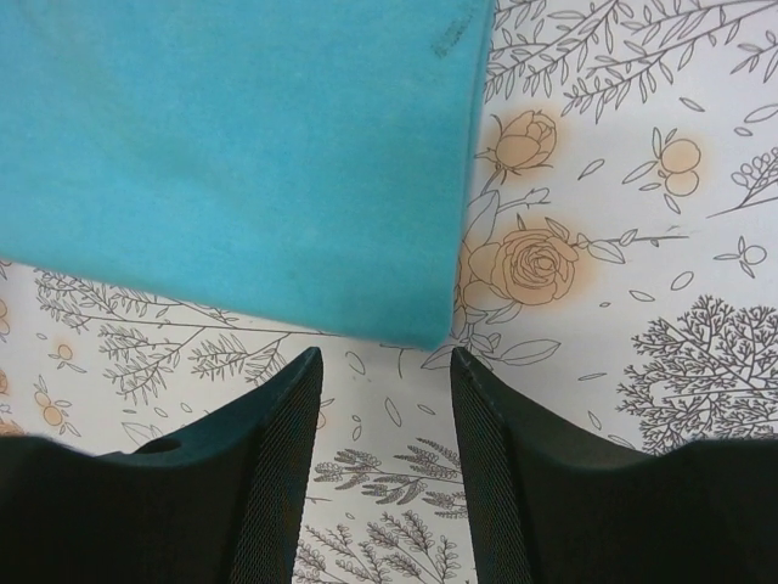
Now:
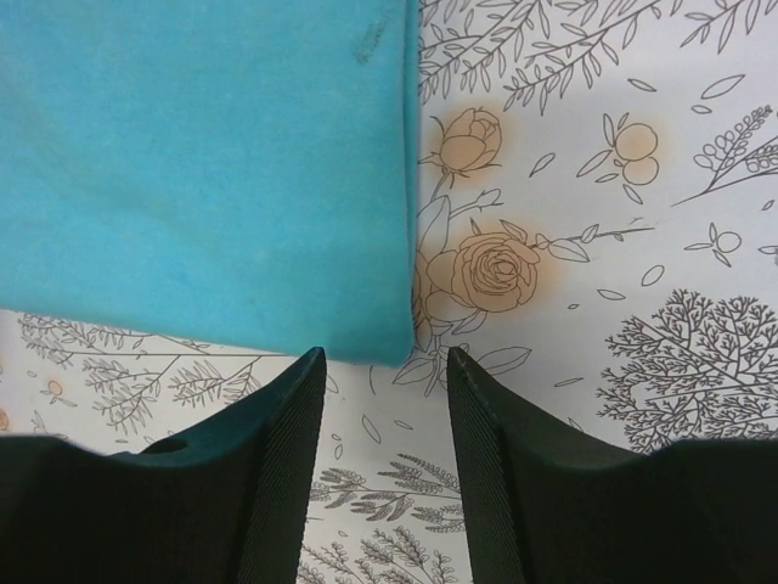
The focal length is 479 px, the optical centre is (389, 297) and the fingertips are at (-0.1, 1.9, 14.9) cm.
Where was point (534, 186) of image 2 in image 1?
[581, 189]
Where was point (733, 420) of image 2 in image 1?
[742, 421]
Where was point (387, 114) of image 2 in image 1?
[458, 107]
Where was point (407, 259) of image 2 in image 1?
[453, 247]
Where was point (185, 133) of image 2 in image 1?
[249, 106]
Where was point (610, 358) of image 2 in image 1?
[634, 355]
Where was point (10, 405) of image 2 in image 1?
[12, 368]
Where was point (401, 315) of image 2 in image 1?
[441, 301]
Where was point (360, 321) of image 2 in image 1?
[399, 304]
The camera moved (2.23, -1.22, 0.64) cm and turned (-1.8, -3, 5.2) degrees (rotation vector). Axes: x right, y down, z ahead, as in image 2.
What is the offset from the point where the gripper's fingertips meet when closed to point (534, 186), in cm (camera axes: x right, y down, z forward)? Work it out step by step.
In image 1: (581, 189)
Lens distortion: small
With the camera's turn undone = (581, 189) rotated by (1.8, 3, -5.2) degrees = (601, 152)
Disparity in x = 601 - 534 = 67 px
Pixels from centre = 601 - 389 = 212 px
Depth = (focal length * move right - pixels from centre * move ahead) / disparity = (479 * 2.23 - 212 * 0.64) / 67 = (1068.17 - 135.68) / 67 = 932.49 / 67 = 13.9 cm
Right of the camera = (x - centre x) * depth / focal length = (534 - 389) * 13.9 / 479 = 4.2 cm
Down from the camera = (y - centre y) * depth / focal length = (186 - 297) * 13.9 / 479 = -3.2 cm
From the fingertips = (right, down, depth) - fingertips = (4.2, -3.2, 13.9) - (-0.1, 1.9, 14.9) = (4.3, -5.1, -1.0) cm
Is that point where the fingertips would close? no
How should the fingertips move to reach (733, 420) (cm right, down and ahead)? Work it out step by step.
In image 1: (742, 421)
Lens distortion: small
With the camera's turn undone = (742, 421) rotated by (1.8, 3, -5.2) degrees = (789, 375)
Disparity in x = 789 - 733 = 56 px
Pixels from centre = 789 - 389 = 400 px
Depth = (focal length * move right - pixels from centre * move ahead) / disparity = (479 * 2.23 - 400 * 0.64) / 56 = (1068.17 - 256) / 56 = 812.17 / 56 = 14.5 cm
Right of the camera ~ 10.6 cm
Down from the camera ~ 3.8 cm
From the fingertips = (right, down, depth) - fingertips = (10.6, 3.8, 14.5) - (-0.1, 1.9, 14.9) = (10.7, 1.9, -0.4) cm
Is that point where the fingertips would close? no
